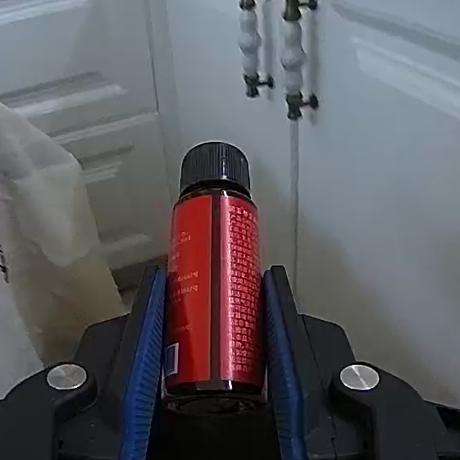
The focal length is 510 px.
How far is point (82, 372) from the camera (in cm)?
7.8
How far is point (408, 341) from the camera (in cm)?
40.0
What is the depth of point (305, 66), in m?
0.45
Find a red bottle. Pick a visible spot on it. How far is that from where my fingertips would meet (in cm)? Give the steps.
Where the fingertips would meet: pixel (220, 295), depth ≈ 12.9 cm
Red bottle: pixel (215, 235), depth ≈ 11.9 cm
Forward = object depth − fingertip depth = 11.9 − 12.9 = -1.0 cm
Right of the fingertips ≈ -0.1 cm
Down from the fingertips ≈ -1.8 cm
Straight-line distance = √(forward² + right² + down²) = √((-1.0)² + (-0.1)² + (-1.8)²) = 2.1 cm
